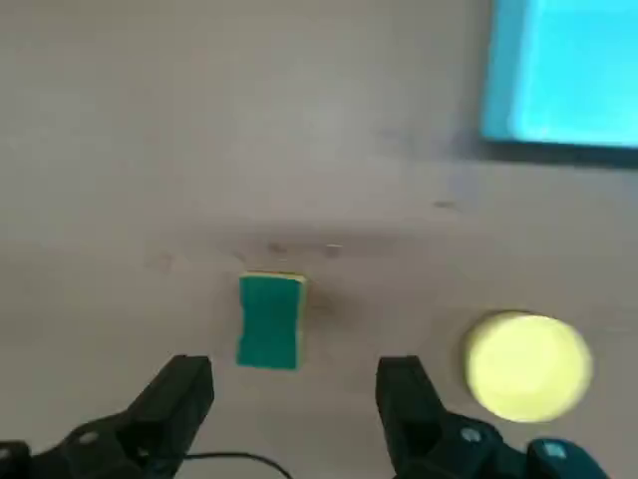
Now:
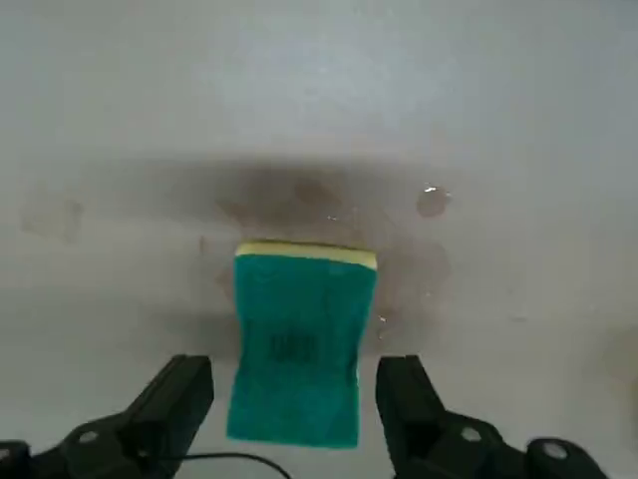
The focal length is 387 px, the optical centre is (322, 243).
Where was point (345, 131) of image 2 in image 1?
[290, 221]
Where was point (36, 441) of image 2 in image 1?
[141, 379]
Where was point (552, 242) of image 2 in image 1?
[394, 270]
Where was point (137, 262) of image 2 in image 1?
[196, 283]
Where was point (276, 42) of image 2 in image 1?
[259, 186]
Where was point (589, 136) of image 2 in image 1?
[403, 220]
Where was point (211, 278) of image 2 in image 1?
[231, 291]
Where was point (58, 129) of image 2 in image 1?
[165, 224]
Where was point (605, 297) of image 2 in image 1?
[427, 298]
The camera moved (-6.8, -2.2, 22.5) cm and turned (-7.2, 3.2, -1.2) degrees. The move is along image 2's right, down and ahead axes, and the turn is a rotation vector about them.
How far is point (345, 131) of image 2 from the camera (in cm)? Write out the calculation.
In image 1: (290, 221)
Lens distortion: small
Corrected for the turn = (290, 221) rotated by (7.2, -3.2, 1.2) degrees = (268, 170)
Shift in x = 268 − 345 = -77 px
Pixels from centre = 268 − 322 = -54 px
Depth = (focal length × move right − pixels from centre × move ahead) ÷ shift = (387 × (-6.8) − (-54) × 22.5) ÷ (-77) = (-2631.6 − (-1215)) ÷ (-77) = -1416.6 ÷ (-77) = 18.4 cm
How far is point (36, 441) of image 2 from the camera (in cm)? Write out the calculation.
In image 1: (141, 379)
Lens distortion: small
Corrected for the turn = (141, 379) rotated by (7.2, -3.2, 1.2) degrees = (119, 325)
Shift in y = 325 − 441 = -116 px
Pixels from centre = 325 − 243 = 82 px
Depth = (focal length × move down − pixels from centre × move ahead) ÷ shift = (387 × (-2.2) − 82 × 22.5) ÷ (-116) = (-851.4 − 1845) ÷ (-116) = -2696.4 ÷ (-116) = 23.2 cm
